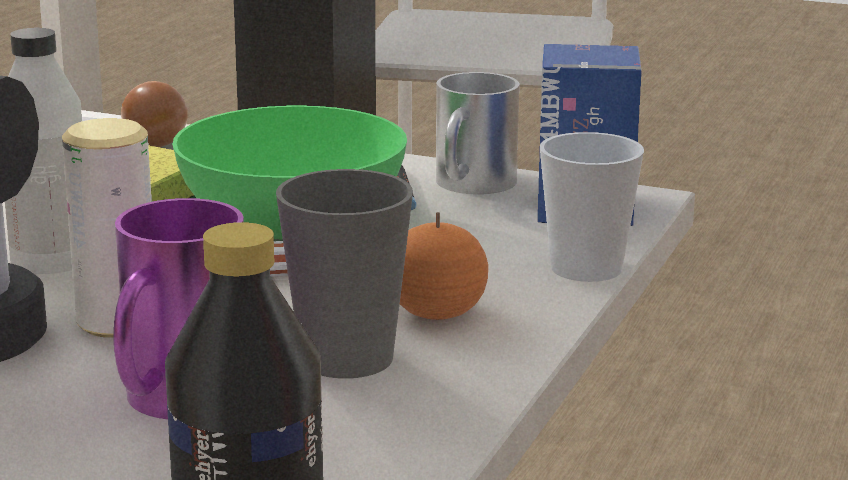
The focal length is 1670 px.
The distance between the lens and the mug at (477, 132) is 51.7 inches.
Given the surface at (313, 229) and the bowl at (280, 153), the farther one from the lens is the bowl at (280, 153).
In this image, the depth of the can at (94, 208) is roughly 40.9 inches.
